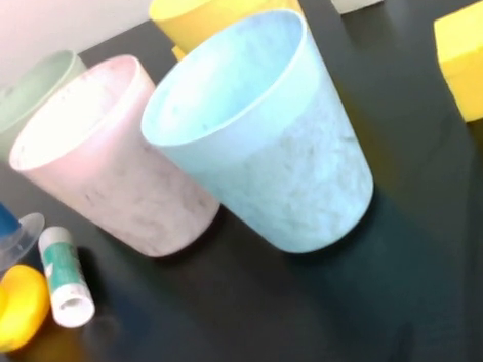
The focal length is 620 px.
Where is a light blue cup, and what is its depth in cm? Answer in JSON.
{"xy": [247, 114], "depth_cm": 19.9}
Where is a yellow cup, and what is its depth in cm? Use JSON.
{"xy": [197, 11], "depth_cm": 28.2}
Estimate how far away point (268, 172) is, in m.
0.217
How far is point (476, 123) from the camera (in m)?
0.255
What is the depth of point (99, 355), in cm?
28.7
